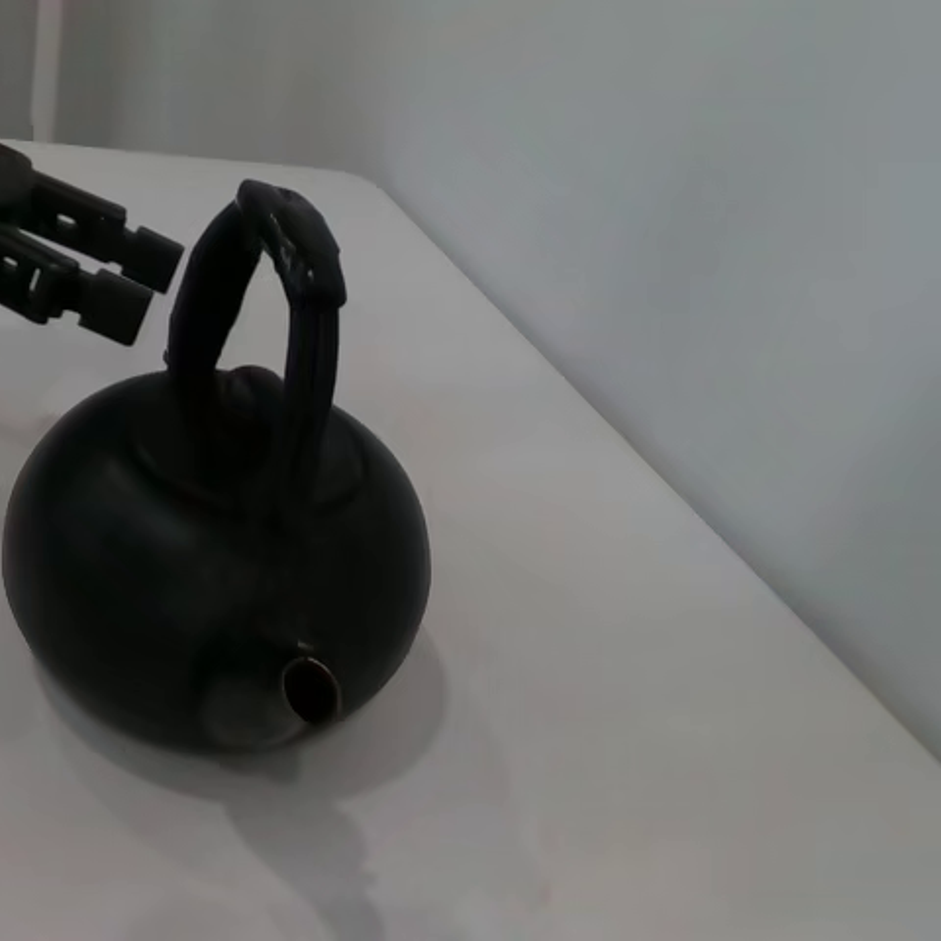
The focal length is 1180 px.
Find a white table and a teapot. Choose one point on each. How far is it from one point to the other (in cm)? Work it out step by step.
White table: pixel (626, 745), depth ≈ 39.8 cm
Teapot: pixel (216, 569), depth ≈ 30.8 cm
Gap in the image plane ≈ 14.4 cm
Depth gap = 39.8 - 30.8 = 9.0 cm
Straight-line distance = √(gap in the image plane² + depth gap²) = √(14.4² + 9.0²) = 17.0 cm
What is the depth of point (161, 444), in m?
0.324
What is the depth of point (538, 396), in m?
0.585
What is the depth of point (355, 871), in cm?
33.2
